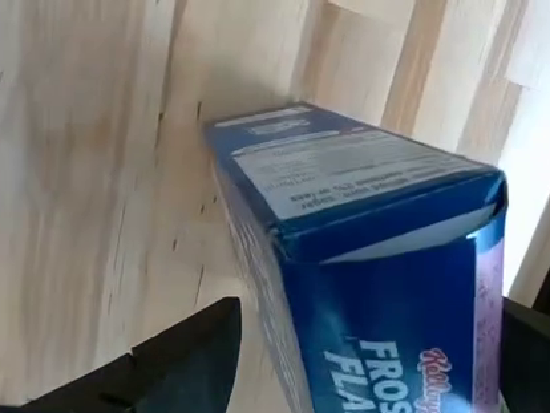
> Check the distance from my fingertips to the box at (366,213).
The fingertips are 4.6 cm from the box at (366,213).
